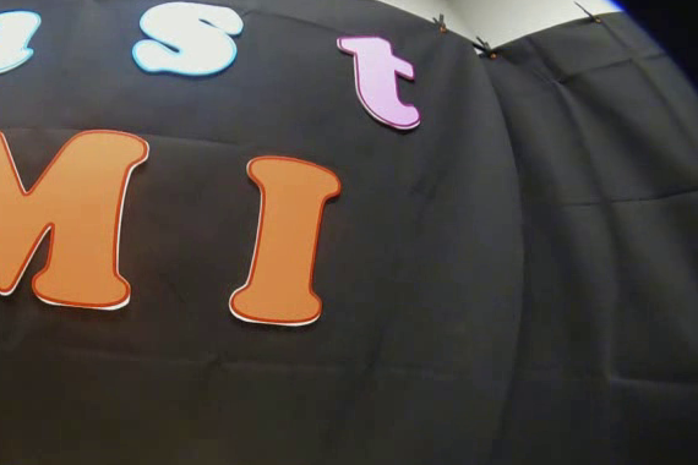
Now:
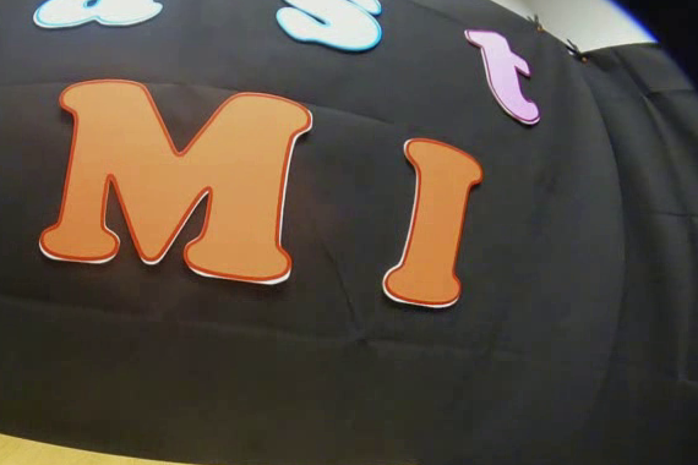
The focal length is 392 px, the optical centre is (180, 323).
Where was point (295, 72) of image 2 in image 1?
[142, 104]
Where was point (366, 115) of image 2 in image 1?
[210, 139]
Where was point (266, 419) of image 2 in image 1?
[127, 438]
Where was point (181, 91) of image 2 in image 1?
[34, 134]
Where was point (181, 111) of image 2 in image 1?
[31, 153]
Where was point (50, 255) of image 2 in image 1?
out of view
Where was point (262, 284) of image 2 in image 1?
[104, 310]
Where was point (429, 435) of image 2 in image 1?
[309, 453]
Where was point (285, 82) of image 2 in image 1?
[131, 115]
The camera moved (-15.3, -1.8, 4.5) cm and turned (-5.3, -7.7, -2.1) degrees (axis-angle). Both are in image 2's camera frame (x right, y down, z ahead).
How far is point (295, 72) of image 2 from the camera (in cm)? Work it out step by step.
Same point in image 1: (142, 104)
Lens distortion: too large to triangulate
Depth by eye ≈ 47.0 cm
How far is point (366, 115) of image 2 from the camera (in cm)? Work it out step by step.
Same point in image 1: (210, 139)
Lens distortion: too large to triangulate
Depth by eye ≈ 47.9 cm
